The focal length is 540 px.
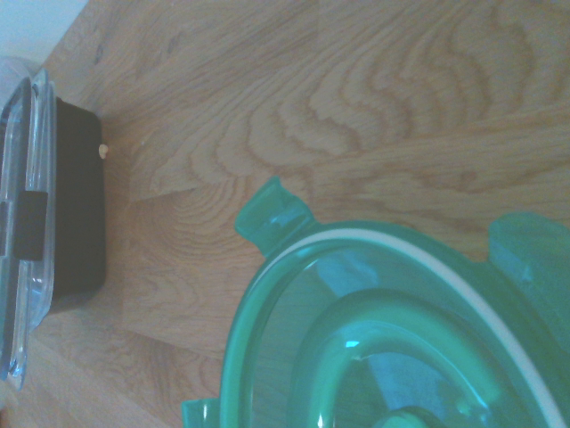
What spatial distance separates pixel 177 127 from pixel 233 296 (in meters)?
0.115

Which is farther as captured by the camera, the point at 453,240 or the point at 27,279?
the point at 27,279

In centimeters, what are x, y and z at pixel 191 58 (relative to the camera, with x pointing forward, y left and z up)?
(30.3, 5.3, 8.4)

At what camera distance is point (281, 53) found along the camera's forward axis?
232 mm

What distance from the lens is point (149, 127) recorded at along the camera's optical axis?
34.9 cm

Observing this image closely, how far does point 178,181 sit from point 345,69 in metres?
0.143

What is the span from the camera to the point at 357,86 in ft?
0.631

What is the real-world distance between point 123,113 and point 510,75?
0.306 meters

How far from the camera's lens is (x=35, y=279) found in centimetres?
38.4

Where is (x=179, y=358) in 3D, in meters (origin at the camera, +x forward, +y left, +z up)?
(0.295, 0.058, -0.081)

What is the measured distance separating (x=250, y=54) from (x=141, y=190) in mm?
144

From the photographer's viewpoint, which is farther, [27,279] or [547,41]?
[27,279]

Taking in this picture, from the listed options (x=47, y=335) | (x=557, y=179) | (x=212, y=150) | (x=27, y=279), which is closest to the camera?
(x=557, y=179)

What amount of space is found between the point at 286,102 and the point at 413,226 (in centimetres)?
8.7

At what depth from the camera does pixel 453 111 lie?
0.159 m

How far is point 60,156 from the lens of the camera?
1.348 ft

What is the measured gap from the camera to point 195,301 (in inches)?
11.19

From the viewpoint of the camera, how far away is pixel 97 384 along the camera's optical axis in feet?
1.320

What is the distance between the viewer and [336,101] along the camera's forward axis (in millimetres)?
201

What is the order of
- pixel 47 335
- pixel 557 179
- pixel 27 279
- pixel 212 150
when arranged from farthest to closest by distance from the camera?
pixel 47 335, pixel 27 279, pixel 212 150, pixel 557 179

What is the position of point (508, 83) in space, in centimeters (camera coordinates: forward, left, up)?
(14.5, -5.9, 3.4)

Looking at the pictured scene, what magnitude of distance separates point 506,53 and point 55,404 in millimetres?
490
